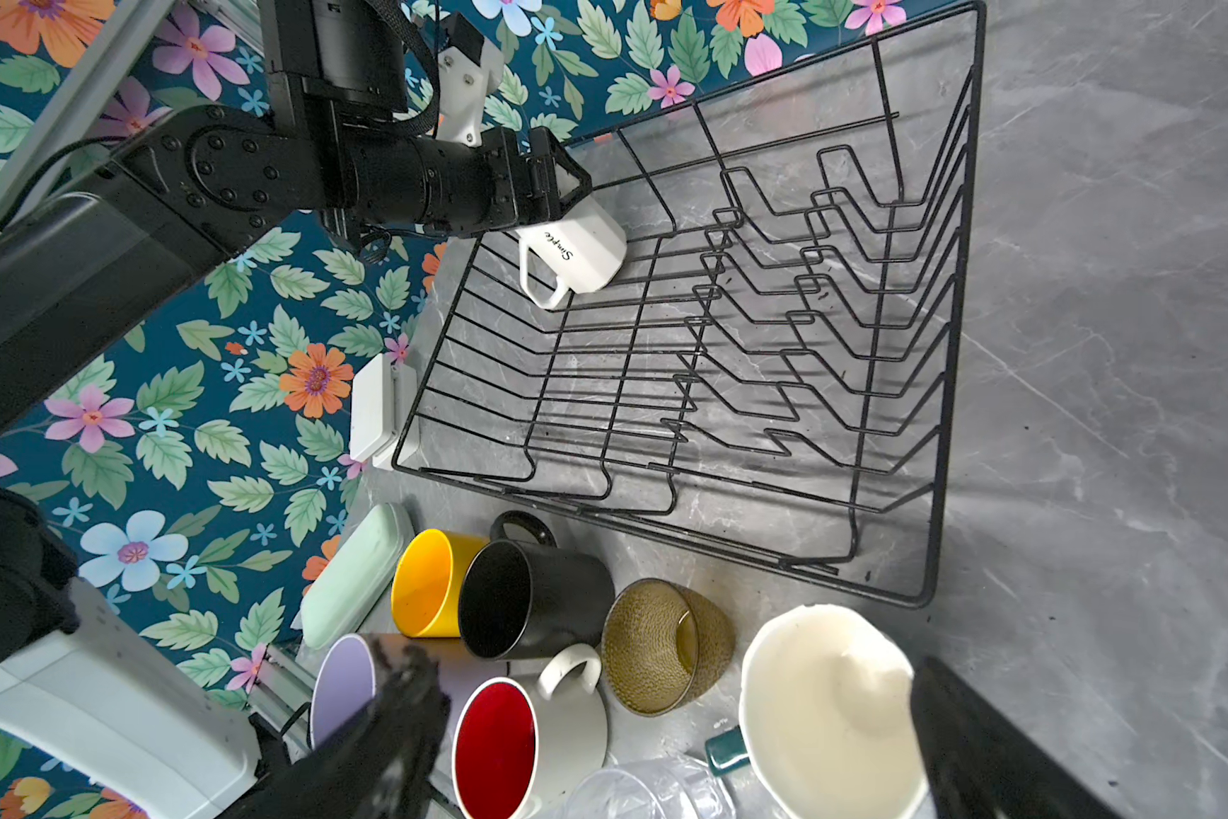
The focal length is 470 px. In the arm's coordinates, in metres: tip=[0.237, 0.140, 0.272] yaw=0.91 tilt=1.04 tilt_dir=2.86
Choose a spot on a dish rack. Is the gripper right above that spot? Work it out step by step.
Dish rack: pixel (722, 408)
Where the gripper would land: (892, 669)
Offset right in the picture: about -0.097 m
Offset up in the picture: about 0.189 m
Picture right, in the arm's axes = (cos(yaw), sin(yaw)) = (cos(0.91), sin(0.91)) = (0.614, 0.790)
Picture up, in the arm's axes = (-sin(yaw), cos(yaw)) = (-0.790, 0.614)
Move = offset right * picture right + offset up * picture up = -0.097 * (0.614, 0.790) + 0.189 * (-0.790, 0.614) = (-0.209, 0.039) m
Goal = tip + move = (0.237, 0.140) + (-0.209, 0.039) = (0.028, 0.179) m
Distance to move = sqrt((-0.209)^2 + 0.039^2) = 0.213 m
Lined up (within 0.02 m)? 0.213 >= 0.02, so no
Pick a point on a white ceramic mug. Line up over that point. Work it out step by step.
White ceramic mug: pixel (510, 727)
Where the gripper would land: (892, 669)
Offset right in the picture: about -0.276 m
Offset up in the picture: about -0.038 m
Picture right, in the arm's axes = (cos(yaw), sin(yaw)) = (cos(0.91), sin(0.91)) = (0.614, 0.790)
Picture up, in the arm's axes = (-sin(yaw), cos(yaw)) = (-0.790, 0.614)
Move = offset right * picture right + offset up * picture up = -0.276 * (0.614, 0.790) + (-0.038) * (-0.790, 0.614) = (-0.139, -0.241) m
Goal = tip + move = (0.237, 0.140) + (-0.139, -0.241) = (0.098, -0.101) m
Distance to move = sqrt((-0.139)^2 + (-0.241)^2) = 0.278 m
Lined up already (within 0.02 m)? 0.278 >= 0.02, so no
